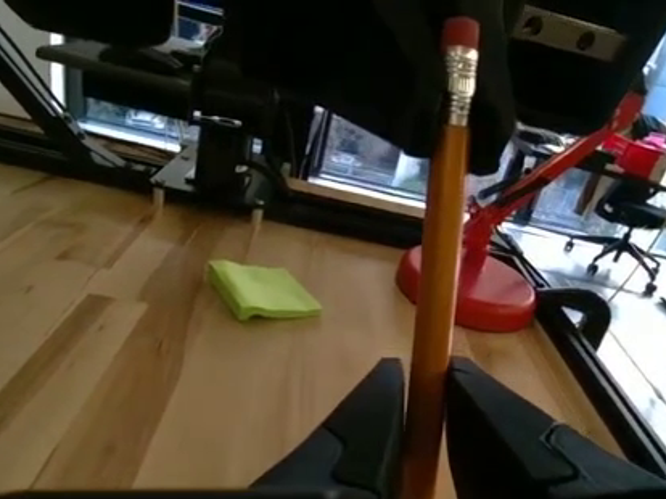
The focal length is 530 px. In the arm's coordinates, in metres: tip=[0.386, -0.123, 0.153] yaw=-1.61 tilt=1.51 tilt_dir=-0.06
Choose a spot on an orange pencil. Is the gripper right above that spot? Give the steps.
Orange pencil: pixel (443, 218)
Going straight down, the gripper lands at: (431, 380)
Gap right in the picture ≈ -0.008 m (as if seen from straight overhead; perspective puts the point's pixel right of the landing spot)
Gap up in the picture ≈ 0.006 m
Picture right, in the arm's axes = (cos(yaw), sin(yaw)) = (cos(-1.61), sin(-1.61)) = (-0.039, -0.999)
Picture up, in the arm's axes = (-sin(yaw), cos(yaw)) = (0.999, -0.039)
Move = gap right × picture right + gap up × picture up = -0.008 × (-0.039, -0.999) + 0.006 × (0.999, -0.039) = (0.006, 0.008) m
Target = tip + move = (0.386, -0.123) + (0.006, 0.008) = (0.392, -0.115) m
Length of the move = √(0.006² + 0.008²) = 0.010 m
Lined up (within 0.02 m)? 0.010 < 0.02, so yes
